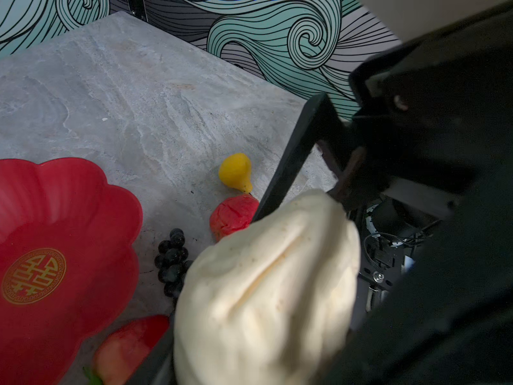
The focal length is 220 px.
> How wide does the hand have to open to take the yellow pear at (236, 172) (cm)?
5.0 cm
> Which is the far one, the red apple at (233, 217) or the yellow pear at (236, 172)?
It would be the yellow pear.
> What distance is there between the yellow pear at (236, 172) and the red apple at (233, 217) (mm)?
I'd say 84 mm.
